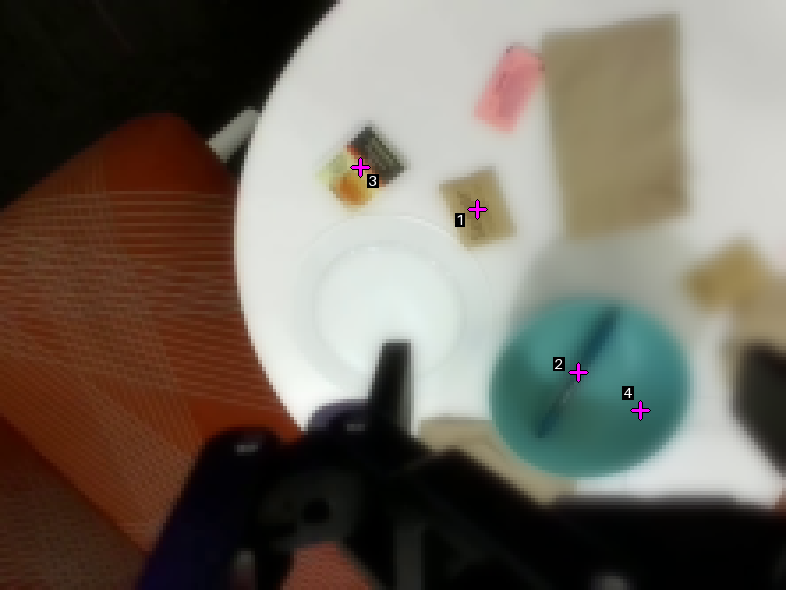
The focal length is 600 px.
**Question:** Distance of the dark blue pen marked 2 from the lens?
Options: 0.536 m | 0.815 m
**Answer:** 0.536 m

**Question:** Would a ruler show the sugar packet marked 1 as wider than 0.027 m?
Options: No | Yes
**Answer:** Yes

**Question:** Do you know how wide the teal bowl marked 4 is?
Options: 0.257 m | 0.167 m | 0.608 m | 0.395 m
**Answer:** 0.167 m

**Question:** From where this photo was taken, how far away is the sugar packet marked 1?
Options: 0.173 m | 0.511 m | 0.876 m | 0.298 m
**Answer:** 0.511 m

